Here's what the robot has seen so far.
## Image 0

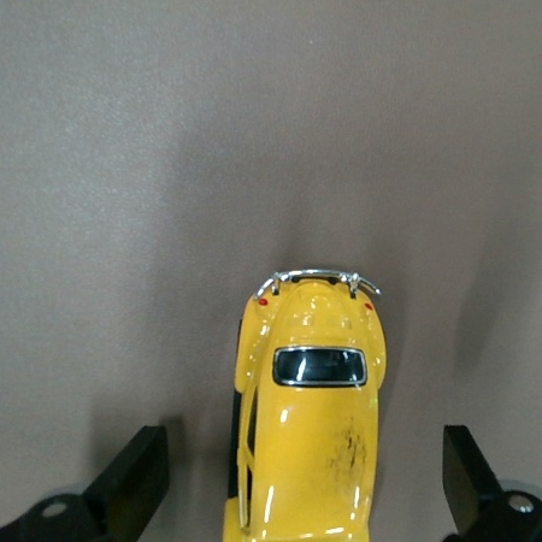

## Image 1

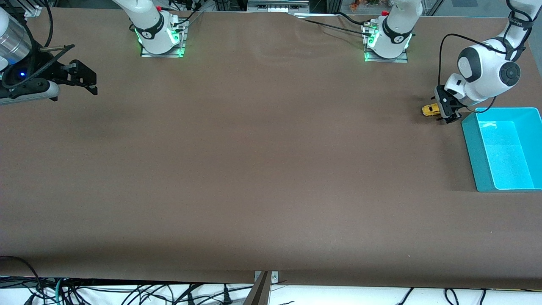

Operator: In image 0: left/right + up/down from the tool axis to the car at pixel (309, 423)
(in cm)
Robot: 0.4 right, 2.5 up
